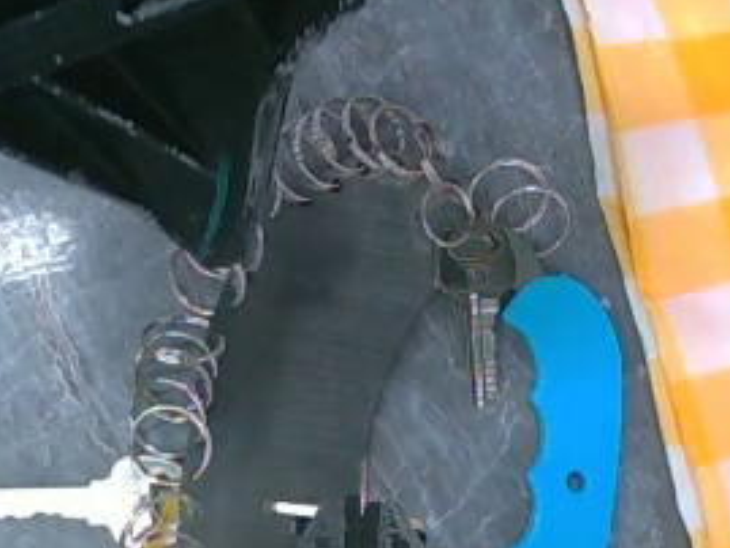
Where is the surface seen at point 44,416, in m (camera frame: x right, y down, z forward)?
(-0.087, 0.039, 0.288)

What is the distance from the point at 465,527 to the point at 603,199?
10.5 cm

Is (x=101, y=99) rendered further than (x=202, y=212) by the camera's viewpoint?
No

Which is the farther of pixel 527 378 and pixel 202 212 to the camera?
pixel 527 378

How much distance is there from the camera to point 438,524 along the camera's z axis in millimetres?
295

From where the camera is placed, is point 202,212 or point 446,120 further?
point 446,120

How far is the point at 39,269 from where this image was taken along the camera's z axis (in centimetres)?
29.6

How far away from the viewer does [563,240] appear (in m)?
0.315

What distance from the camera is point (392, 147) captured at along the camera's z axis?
1.033 feet

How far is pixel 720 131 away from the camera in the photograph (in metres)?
0.321

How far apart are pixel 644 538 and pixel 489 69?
0.479 feet

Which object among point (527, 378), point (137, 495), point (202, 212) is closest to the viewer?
point (202, 212)

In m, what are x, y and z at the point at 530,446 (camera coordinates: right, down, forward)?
(0.048, 0.050, 0.303)

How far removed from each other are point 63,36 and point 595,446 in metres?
0.195

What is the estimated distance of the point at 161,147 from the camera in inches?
8.21

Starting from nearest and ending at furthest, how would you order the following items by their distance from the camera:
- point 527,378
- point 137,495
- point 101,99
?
1. point 101,99
2. point 137,495
3. point 527,378

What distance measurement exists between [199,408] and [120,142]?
0.104 m

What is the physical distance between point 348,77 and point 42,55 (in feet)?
0.504

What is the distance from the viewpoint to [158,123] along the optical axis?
0.670 ft

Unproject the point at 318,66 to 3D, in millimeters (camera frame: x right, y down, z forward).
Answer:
(-13, -60, 317)

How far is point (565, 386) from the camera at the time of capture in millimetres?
305

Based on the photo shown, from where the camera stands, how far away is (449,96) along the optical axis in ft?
1.051
